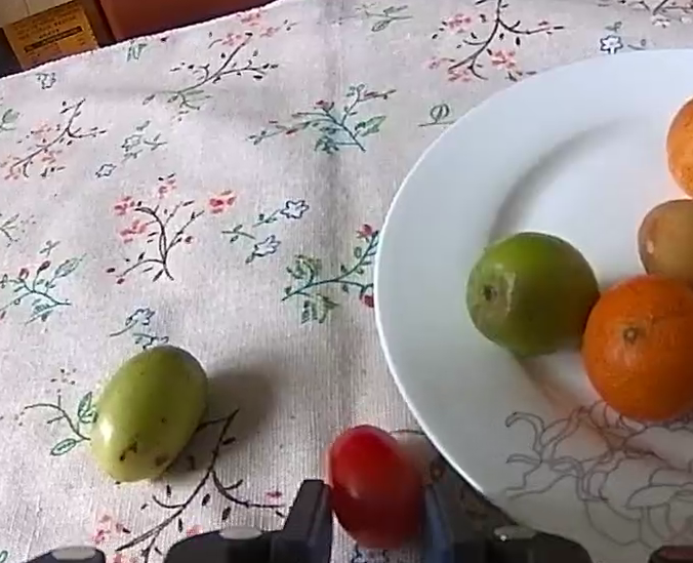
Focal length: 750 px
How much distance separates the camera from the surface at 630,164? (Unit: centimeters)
23.0 centimeters.
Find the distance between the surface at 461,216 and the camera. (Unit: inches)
8.7 inches.
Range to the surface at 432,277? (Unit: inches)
8.1 inches.
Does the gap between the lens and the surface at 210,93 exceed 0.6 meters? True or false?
False.
